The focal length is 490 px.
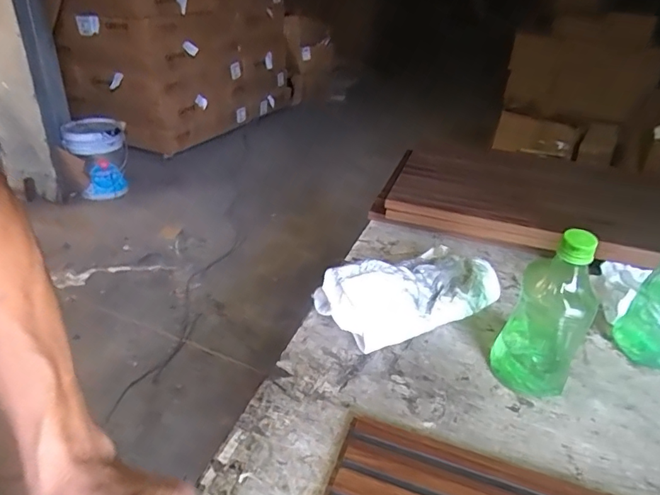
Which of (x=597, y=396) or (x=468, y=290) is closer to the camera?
(x=597, y=396)

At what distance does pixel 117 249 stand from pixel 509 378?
6.633ft

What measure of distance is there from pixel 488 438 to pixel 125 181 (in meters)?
2.635

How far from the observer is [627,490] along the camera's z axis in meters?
0.439

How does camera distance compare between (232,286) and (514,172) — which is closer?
(514,172)

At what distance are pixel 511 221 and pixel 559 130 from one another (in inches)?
83.32

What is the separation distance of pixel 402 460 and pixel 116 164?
2619mm

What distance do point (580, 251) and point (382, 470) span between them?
10.25 inches

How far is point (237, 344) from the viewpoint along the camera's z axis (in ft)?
5.520

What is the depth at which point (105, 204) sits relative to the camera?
257.0 cm

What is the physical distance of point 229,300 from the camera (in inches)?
73.44

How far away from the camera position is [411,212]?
79.5cm

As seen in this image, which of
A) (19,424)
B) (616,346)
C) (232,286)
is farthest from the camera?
(232,286)

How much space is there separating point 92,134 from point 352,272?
2.429 meters

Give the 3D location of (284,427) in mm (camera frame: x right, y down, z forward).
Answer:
(-44, 175, 475)

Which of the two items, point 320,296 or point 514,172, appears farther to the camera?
point 514,172

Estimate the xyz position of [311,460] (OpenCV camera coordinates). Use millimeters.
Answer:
(-17, 194, 446)

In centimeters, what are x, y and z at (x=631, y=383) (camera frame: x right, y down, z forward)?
(33.9, 15.3, 54.9)

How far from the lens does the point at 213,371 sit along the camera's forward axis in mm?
1590

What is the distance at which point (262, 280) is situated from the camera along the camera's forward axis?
2.080 metres

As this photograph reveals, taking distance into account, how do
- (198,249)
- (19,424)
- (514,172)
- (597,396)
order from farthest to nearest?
(198,249)
(514,172)
(597,396)
(19,424)

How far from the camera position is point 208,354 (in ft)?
5.418

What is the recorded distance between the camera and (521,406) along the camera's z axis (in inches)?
20.22
